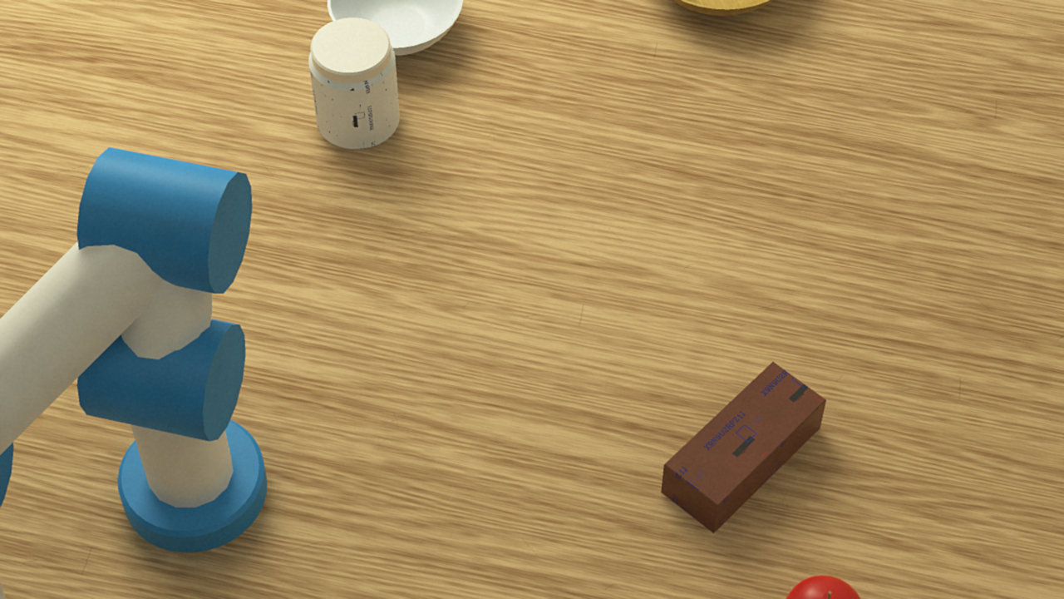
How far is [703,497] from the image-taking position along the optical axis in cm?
166.0

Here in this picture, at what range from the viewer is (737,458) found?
5.506 feet

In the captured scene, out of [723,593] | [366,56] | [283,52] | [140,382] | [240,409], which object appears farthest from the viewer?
[283,52]

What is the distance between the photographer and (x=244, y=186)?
150.3 centimetres

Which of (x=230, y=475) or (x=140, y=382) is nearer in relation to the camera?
(x=140, y=382)

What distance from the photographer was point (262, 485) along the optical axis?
168.5 cm

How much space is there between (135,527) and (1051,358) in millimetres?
858

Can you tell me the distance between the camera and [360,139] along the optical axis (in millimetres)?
1938

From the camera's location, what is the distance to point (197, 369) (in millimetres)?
1507

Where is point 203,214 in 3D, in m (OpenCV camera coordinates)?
(-0.248, -0.064, 1.445)

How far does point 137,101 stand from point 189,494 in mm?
526

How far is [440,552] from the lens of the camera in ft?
5.500

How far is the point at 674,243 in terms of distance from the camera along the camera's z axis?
1.885 meters

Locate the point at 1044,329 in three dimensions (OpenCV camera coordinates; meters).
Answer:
(0.488, 0.028, 1.823)

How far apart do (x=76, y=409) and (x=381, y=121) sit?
42.2 cm

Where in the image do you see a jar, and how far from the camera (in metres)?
(354, 83), 1.880 metres

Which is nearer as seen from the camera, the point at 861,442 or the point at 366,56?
the point at 861,442

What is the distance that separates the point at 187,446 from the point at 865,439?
0.611 metres
